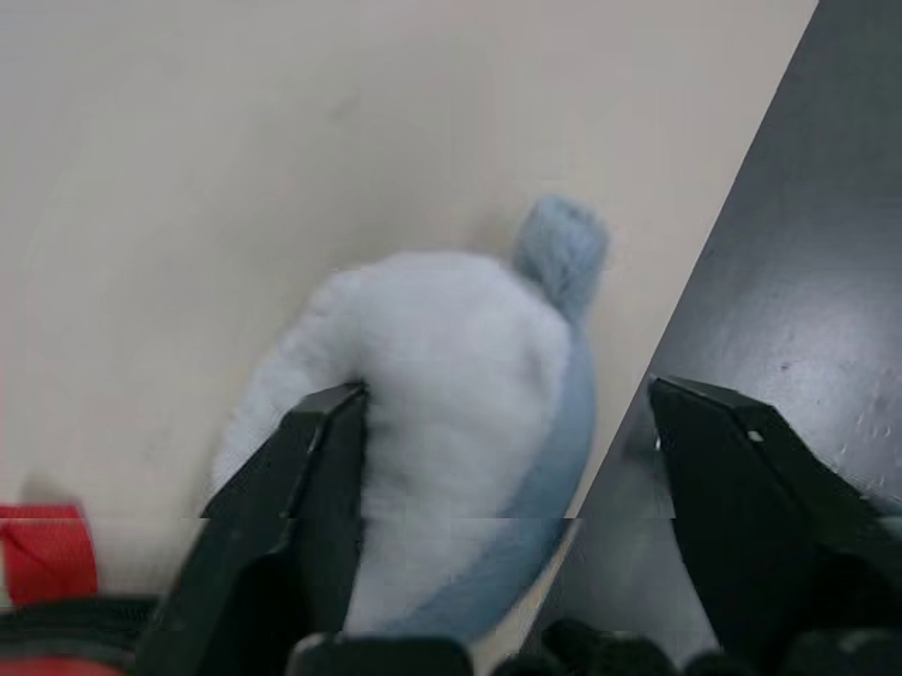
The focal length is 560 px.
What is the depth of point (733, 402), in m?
0.081
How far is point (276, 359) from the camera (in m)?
0.115
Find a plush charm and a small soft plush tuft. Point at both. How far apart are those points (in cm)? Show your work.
Plush charm: at (465, 344), depth ≈ 9.2 cm
Small soft plush tuft: at (561, 242), depth ≈ 10.7 cm
Difference in the image plane ≈ 2.7 cm
Depth difference = 10.7 − 9.2 = 1.5 cm
Total distance = √(difference in the image plane² + depth difference²) = √(2.7² + 1.5²) = 3.1 cm
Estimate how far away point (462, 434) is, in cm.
9.1
